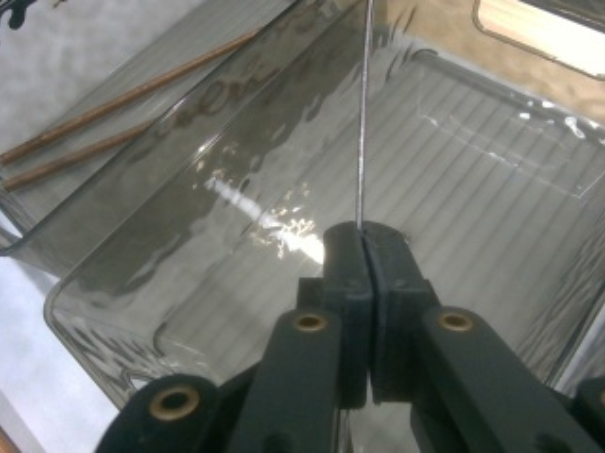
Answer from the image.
(1) In terms of distance from the camera, does point (233, 31) exceed point (458, 270)? Write 1 for yes and 0 for no.
Solution: 1
(2) Is point (229, 142) further away from the camera than point (539, 201)? Write 1 for yes and 0 for no.
Solution: 0
(3) Is point (195, 127) located more distant from the camera compared to point (2, 82)? Write 1 for yes and 0 for no.
Solution: 0
(4) Give me the depth of point (307, 83). Answer in cm. Digits only.
Solution: 21.2
(5) Point (458, 270) is how far from point (229, 142)? Answer in cm. Digits only.
Solution: 13.1
(6) how far apart point (195, 127) and point (233, 31)
Answer in cm. Digits only.
Solution: 16.0
(7) What is the distance between point (539, 201) and point (2, 82), measured point to point? Answer in cm. Digits only.
Solution: 33.3
